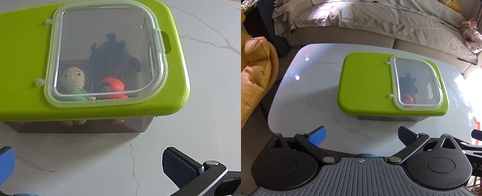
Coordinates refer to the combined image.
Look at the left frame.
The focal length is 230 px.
Tell me the distance from the viewpoint to the knitted doll @ (74,79). Report lengths in cm. 33.0 cm
Estimate the extra distance from the camera to the white marble-patterned table @ (225,85) compared with the orange-red toy @ (111,85). Report lengths in cm. 18.3 cm
Which is the more faraway one, the spot at pixel (214,64) or the dark plush animal @ (111,56)? the spot at pixel (214,64)
What's nearer the camera in this picture, the spot at pixel (12,137) or the spot at pixel (47,56)? the spot at pixel (47,56)
How far back from the spot at pixel (135,75) is the spot at pixel (235,163) along the optical axis? Report lengths in cm. 9.4 cm
How far is the bright green lid @ (8,73) located from the orange-red toy @ (111,85)? Report lengths in cm. 16.9 cm
Distance from camera: which is greater, the bright green lid @ (8,73) or the spot at pixel (125,181)? the spot at pixel (125,181)
Say whether the spot at pixel (33,96) is located less than 20 cm from the camera that shot this. no
